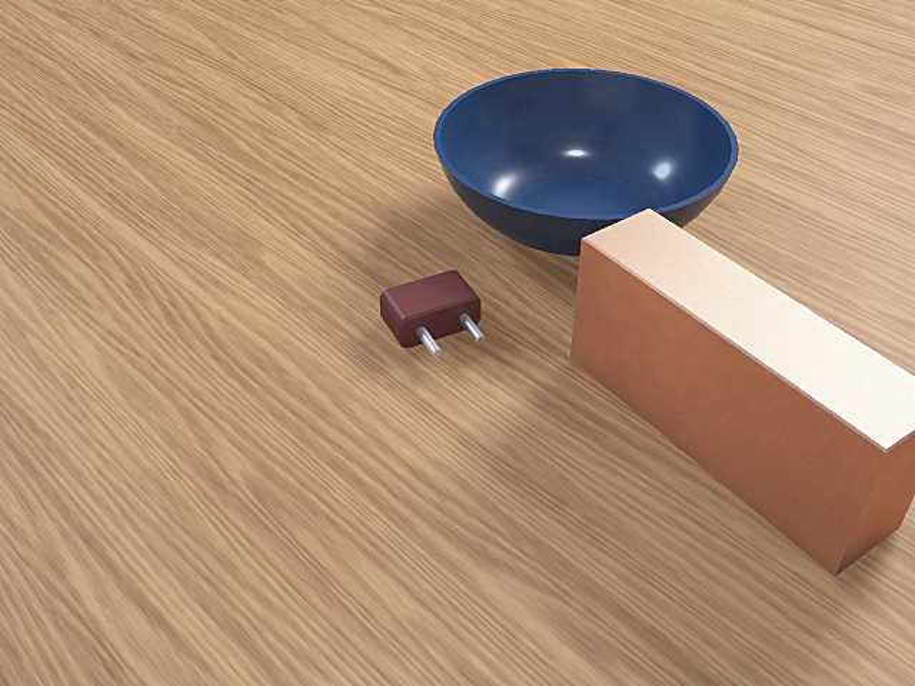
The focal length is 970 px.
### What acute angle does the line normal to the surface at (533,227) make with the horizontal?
23°

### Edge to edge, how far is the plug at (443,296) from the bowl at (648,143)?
27 millimetres

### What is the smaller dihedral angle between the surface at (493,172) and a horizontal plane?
41°

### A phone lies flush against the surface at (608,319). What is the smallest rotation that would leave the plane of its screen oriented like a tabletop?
90°

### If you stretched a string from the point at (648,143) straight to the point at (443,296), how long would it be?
156 millimetres

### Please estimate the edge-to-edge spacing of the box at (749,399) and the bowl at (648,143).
17 millimetres

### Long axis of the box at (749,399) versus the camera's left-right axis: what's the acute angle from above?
55°

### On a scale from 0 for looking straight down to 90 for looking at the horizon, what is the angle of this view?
49°

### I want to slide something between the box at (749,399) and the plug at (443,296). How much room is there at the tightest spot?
34 millimetres

